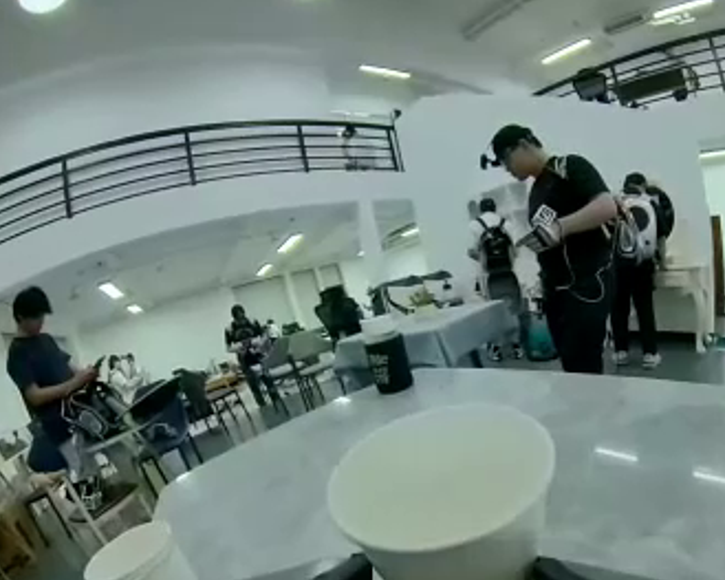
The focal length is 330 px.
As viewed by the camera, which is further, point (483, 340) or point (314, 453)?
point (483, 340)

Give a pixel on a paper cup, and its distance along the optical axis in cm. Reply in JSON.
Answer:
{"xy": [441, 481], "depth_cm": 7.6}

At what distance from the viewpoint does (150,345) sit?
6014 mm

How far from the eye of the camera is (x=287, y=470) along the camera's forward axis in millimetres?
438

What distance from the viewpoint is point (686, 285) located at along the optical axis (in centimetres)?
192.3

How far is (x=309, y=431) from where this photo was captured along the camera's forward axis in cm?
58.1

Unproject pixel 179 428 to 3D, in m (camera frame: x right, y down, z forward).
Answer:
(-1.397, 0.919, 2.285)

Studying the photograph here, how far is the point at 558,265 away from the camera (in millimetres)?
1283

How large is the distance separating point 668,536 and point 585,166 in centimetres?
151.2

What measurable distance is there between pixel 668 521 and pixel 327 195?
16.658ft

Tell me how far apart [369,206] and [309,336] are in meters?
2.48

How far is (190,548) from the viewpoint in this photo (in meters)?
0.30

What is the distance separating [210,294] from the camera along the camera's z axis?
6.59 m

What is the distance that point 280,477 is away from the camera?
0.42 meters

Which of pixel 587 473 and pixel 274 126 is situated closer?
pixel 587 473

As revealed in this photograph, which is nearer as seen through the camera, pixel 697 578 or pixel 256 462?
pixel 697 578

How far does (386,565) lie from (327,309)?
3.98 meters

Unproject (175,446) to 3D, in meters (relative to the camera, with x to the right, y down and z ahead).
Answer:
(-1.298, 0.933, 2.015)
